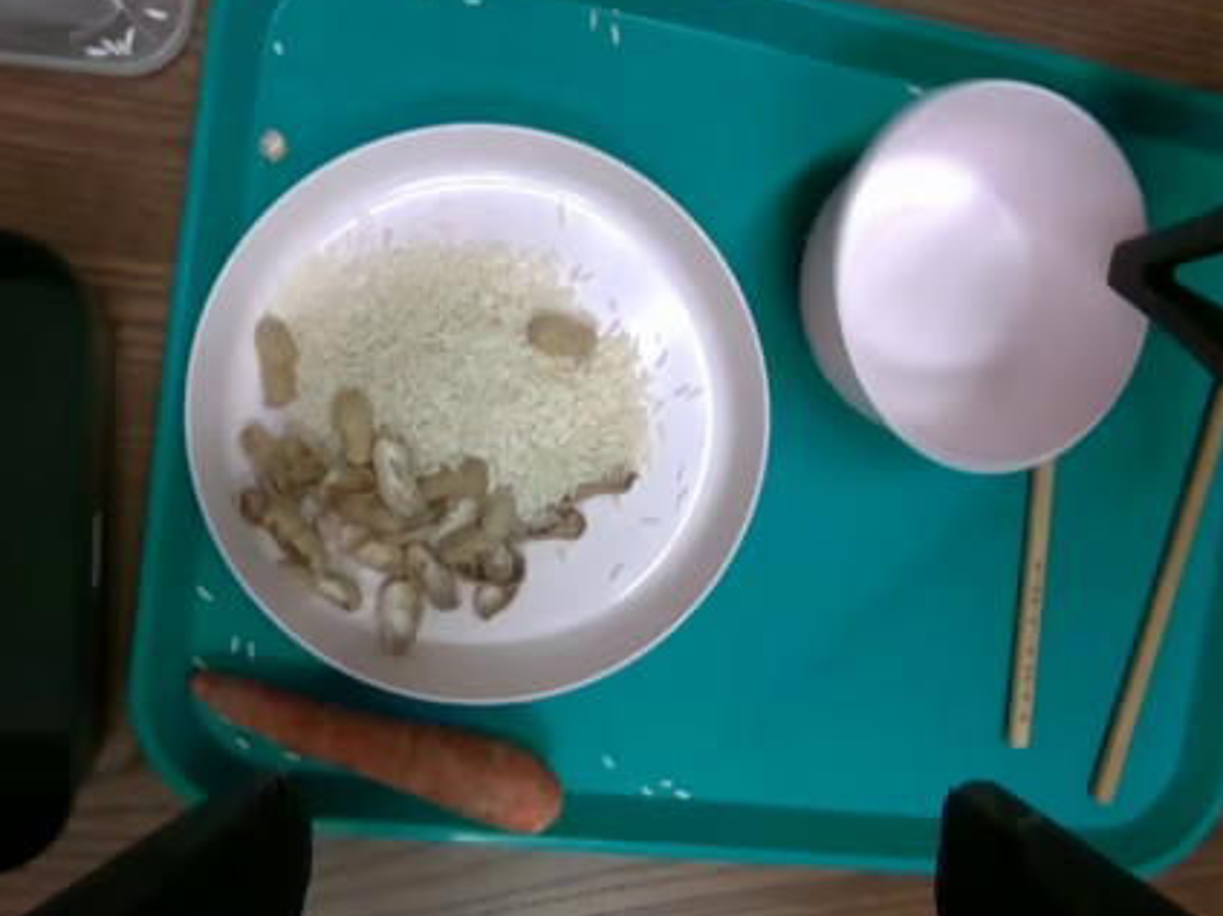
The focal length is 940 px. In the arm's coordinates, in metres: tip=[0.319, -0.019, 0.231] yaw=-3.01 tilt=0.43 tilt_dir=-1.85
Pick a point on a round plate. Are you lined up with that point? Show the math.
Round plate: at (504, 183)
Going straight down, the gripper lands at: (503, 543)
Error right in the image ≈ 0.000 m
Error up in the image ≈ 0.118 m
Image right, in the arm's axes = (cos(yaw), sin(yaw)) = (cos(-3.01), sin(-3.01)) = (-0.991, -0.131)
Image up, in the arm's axes = (-sin(yaw), cos(yaw)) = (0.131, -0.991)
Move = error right * image right + error up * image up = 0.000 * (-0.991, -0.131) + 0.118 * (0.131, -0.991) = (0.015, -0.117) m
Target = tip + move = (0.319, -0.019) + (0.015, -0.117) = (0.334, -0.136) m
Length of the move = sqrt(0.015^2 + (-0.117)^2) = 0.118 m
Lined up (within 0.02 m)? 0.118 >= 0.02, so no
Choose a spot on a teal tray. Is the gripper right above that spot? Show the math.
Teal tray: at (808, 712)
Going straight down, the gripper lands at: (503, 543)
Error right in the image ≈ 0.114 m
Error up in the image ≈ -0.068 m
Image right, in the arm's axes = (cos(yaw), sin(yaw)) = (cos(-3.01), sin(-3.01)) = (-0.991, -0.131)
Image up, in the arm's axes = (-sin(yaw), cos(yaw)) = (0.131, -0.991)
Move = error right * image right + error up * image up = 0.114 * (-0.991, -0.131) + (-0.068) * (0.131, -0.991) = (-0.122, 0.052) m
Target = tip + move = (0.319, -0.019) + (-0.122, 0.052) = (0.197, 0.033) m
Length of the move = sqrt((-0.122)^2 + 0.052^2) = 0.133 m
Lined up (within 0.02 m)? 0.133 >= 0.02, so no
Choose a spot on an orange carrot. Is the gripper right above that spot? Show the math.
Orange carrot: at (461, 770)
Going straight down, the gripper lands at: (503, 543)
Error right in the image ≈ -0.014 m
Error up in the image ≈ -0.073 m
Image right, in the arm's axes = (cos(yaw), sin(yaw)) = (cos(-3.01), sin(-3.01)) = (-0.991, -0.131)
Image up, in the arm's axes = (-sin(yaw), cos(yaw)) = (0.131, -0.991)
Move = error right * image right + error up * image up = -0.014 * (-0.991, -0.131) + (-0.073) * (0.131, -0.991) = (0.004, 0.074) m
Target = tip + move = (0.319, -0.019) + (0.004, 0.074) = (0.323, 0.055) m
Length of the move = sqrt(0.004^2 + 0.074^2) = 0.074 m
Lined up (within 0.02 m)? 0.074 >= 0.02, so no
